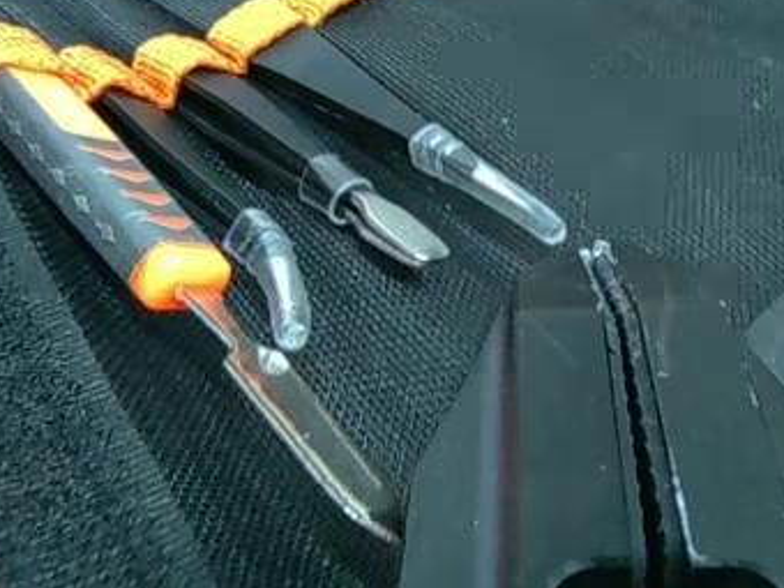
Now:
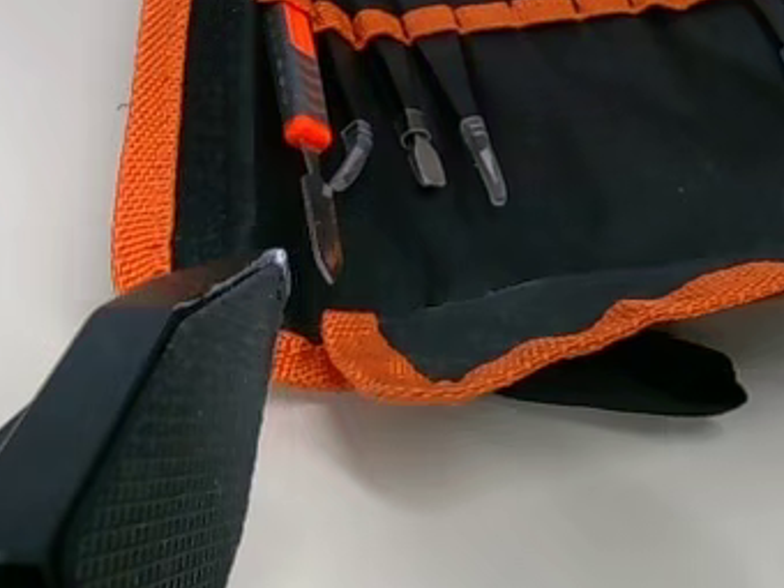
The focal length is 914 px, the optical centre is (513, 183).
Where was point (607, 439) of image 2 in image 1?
hidden
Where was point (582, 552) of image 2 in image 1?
hidden
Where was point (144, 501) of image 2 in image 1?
on the gripper
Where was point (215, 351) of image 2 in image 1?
on the gripper
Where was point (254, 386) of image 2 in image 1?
on the gripper
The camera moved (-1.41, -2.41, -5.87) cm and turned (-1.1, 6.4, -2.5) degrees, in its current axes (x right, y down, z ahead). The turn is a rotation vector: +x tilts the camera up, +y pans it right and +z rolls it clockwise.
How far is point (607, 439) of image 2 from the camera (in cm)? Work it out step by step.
In image 1: hidden, so can't triangulate
Depth ≈ 16.6 cm
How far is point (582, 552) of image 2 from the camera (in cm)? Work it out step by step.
In image 1: hidden, so can't triangulate
Depth ≈ 15.1 cm
